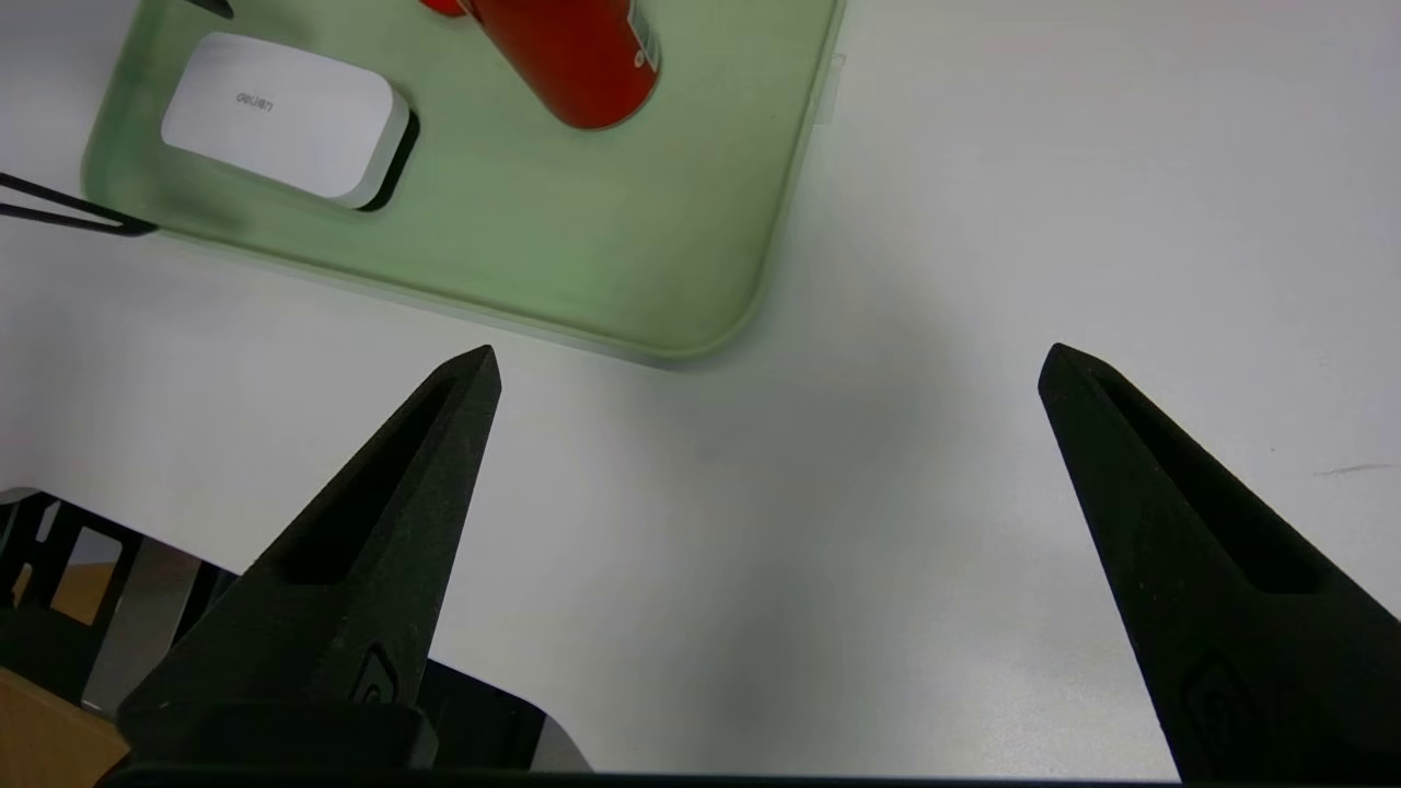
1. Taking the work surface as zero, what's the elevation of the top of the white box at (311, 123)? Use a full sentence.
The top of the white box at (311, 123) is 0.034 m above the work surface.
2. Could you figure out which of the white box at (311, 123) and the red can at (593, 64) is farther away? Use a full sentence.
Between the white box at (311, 123) and the red can at (593, 64), the more distant from the lens is the white box.
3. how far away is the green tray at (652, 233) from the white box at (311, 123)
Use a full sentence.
The real-world distance between the white box at (311, 123) and the green tray at (652, 233) is approximately 0.163 m.
